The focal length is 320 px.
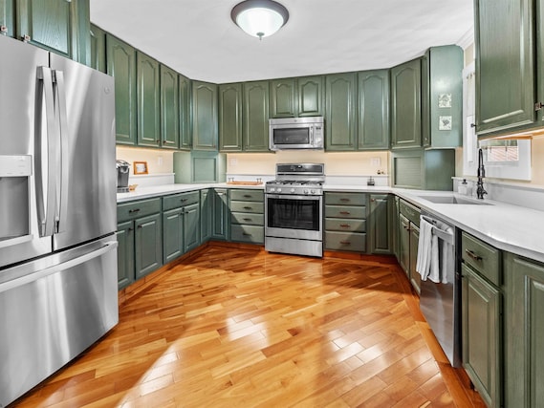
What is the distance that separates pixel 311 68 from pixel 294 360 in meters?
3.37

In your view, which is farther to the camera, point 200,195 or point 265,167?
point 265,167

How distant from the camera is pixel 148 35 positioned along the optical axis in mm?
2962

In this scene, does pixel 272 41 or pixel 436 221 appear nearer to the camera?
pixel 436 221

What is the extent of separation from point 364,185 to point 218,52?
255 cm

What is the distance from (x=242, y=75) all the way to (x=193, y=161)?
4.61 feet

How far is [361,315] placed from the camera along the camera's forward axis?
247 cm

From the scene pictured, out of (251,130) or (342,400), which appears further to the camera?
(251,130)

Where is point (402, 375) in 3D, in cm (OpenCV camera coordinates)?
(72, 95, 177)

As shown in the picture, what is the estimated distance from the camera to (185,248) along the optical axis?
3.81 metres

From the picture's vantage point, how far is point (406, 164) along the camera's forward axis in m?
4.00

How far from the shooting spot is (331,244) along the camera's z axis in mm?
4033

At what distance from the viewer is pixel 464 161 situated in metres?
3.27

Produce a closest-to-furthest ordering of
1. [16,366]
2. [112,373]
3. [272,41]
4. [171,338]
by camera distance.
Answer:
[16,366] < [112,373] < [171,338] < [272,41]

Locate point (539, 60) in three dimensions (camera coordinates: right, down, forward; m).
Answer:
(1.21, -0.65, 1.46)

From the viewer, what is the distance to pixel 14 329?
1.45 m

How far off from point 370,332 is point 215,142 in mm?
3473

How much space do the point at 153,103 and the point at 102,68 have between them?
76 cm

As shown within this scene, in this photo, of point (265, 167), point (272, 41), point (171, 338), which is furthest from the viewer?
point (265, 167)

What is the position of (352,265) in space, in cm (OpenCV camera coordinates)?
(96, 73, 381)

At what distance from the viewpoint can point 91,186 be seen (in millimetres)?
1898

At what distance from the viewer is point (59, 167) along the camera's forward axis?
1.63 meters

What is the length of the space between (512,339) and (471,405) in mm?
553
